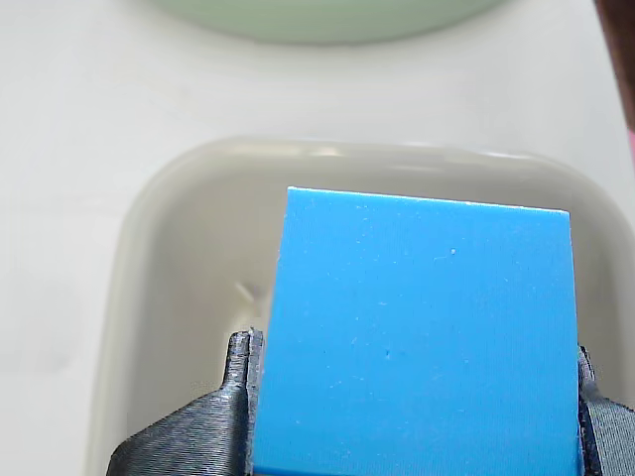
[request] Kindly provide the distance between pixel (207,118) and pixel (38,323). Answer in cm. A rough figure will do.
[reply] 15cm
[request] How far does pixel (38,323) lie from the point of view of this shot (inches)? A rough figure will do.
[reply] 13in
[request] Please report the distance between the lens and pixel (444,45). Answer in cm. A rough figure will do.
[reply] 39cm
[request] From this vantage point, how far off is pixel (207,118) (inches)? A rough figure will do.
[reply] 15in
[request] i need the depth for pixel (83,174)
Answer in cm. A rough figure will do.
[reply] 36cm
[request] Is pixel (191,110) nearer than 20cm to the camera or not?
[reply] no
